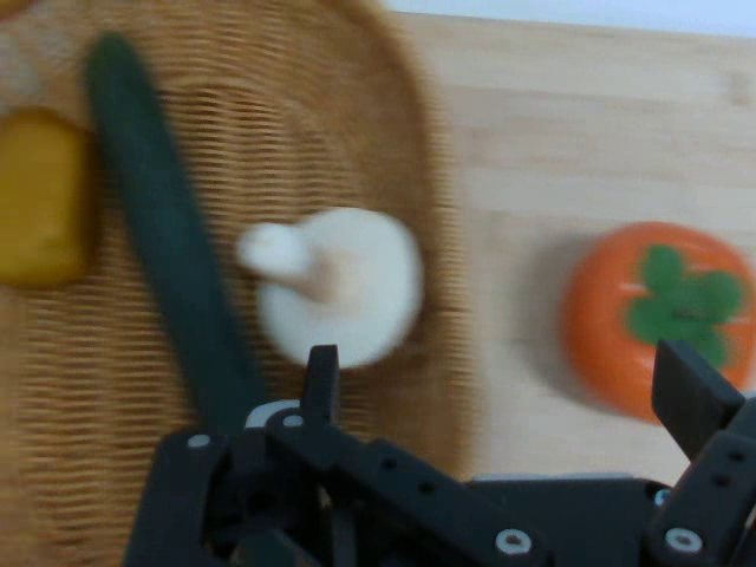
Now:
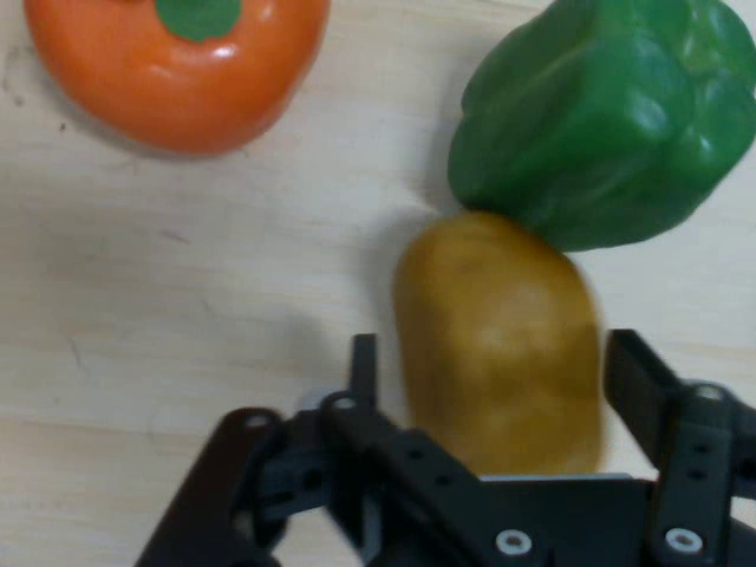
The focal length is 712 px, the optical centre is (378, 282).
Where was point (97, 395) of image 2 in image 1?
out of view
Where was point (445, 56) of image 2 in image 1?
out of view
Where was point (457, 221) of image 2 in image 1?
out of view
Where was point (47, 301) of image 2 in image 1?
hidden
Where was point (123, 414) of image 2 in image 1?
out of view
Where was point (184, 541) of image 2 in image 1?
on the gripper
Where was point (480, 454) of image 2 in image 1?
out of view
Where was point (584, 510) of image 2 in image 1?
on the gripper
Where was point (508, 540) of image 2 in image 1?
on the gripper
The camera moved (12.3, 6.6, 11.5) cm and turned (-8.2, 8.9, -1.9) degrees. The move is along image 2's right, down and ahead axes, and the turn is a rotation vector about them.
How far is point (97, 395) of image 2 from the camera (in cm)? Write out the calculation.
In image 1: out of view, so can't triangulate
Depth by eye ~ 22.8 cm
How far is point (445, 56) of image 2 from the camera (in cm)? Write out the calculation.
In image 1: out of view, so can't triangulate
Depth by eye ~ 26.2 cm
